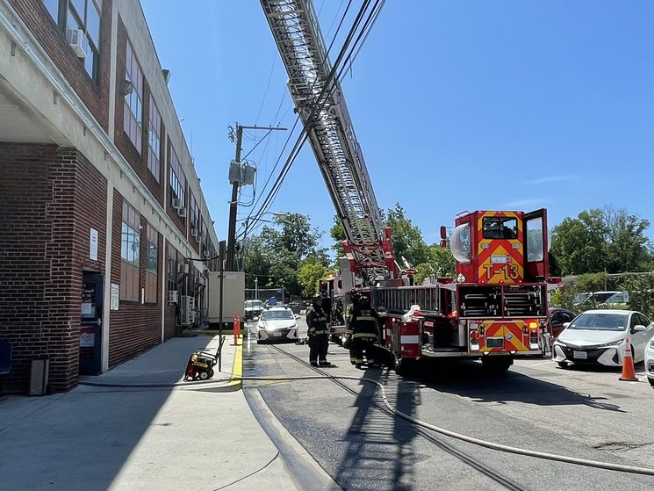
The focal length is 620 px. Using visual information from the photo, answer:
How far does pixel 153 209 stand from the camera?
18706mm

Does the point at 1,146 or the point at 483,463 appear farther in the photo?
the point at 1,146

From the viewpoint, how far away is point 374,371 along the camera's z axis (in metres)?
13.8

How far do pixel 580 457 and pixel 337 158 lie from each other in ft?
40.8

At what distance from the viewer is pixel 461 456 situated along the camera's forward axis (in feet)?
20.2

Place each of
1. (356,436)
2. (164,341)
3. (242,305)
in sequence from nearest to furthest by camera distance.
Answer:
1. (356,436)
2. (164,341)
3. (242,305)

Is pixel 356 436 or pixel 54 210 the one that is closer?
pixel 356 436

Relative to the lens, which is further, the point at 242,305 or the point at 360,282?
the point at 242,305

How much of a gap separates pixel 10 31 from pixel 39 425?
458 cm

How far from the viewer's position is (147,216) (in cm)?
1779

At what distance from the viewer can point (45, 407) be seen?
28.8 feet

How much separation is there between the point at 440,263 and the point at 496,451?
4266cm

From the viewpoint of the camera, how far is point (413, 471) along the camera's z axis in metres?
5.70

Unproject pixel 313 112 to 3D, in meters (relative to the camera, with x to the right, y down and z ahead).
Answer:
(-0.30, -3.27, 15.39)

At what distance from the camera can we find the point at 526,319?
421 inches

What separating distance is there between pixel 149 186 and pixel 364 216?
6.46 m

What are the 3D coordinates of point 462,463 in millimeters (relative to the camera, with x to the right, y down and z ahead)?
(1322, 2123, 5893)

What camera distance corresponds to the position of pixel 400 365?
12734mm

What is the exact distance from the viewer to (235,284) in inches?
1140

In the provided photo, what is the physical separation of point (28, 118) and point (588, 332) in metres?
12.4

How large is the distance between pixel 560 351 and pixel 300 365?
6455 mm

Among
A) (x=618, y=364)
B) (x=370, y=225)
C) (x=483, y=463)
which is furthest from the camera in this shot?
(x=370, y=225)

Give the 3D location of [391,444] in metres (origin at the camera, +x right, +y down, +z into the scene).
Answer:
(0.73, 2.21, 6.79)
